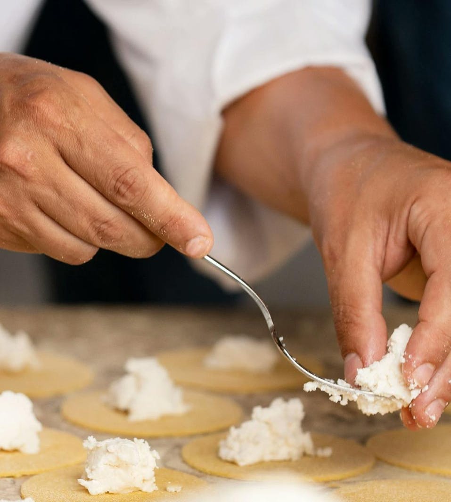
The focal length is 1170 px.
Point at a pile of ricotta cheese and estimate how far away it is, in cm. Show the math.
Pixel: (378, 380)
Edge pixels: (343, 404), (411, 333)
Apparent size = sqrt((411 - 343)**2 + (404 - 333)**2) = 98 px
Actual size ~ 4.5 cm
Depth = focal length * actual size / apparent size = 1170 * 4.5 / 98 = 53.7 cm
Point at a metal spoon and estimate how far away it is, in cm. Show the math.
Pixel: (281, 339)
Edge pixels: (205, 256), (388, 397)
Apparent size = sqrt((388 - 205)**2 + (397 - 256)**2) = 231 px
Actual size ~ 11.2 cm
Depth = focal length * actual size / apparent size = 1170 * 11.2 / 231 = 56.7 cm
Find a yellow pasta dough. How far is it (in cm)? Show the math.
Pixel: (284, 469)
Edge pixels: (183, 458), (373, 462)
Apparent size = sqrt((373 - 183)**2 + (462 - 458)**2) = 190 px
Actual size ~ 9.3 cm
Depth = focal length * actual size / apparent size = 1170 * 9.3 / 190 = 57.3 cm
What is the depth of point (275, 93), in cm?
74.7
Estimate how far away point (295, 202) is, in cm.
74.6
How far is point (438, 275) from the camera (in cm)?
53.1
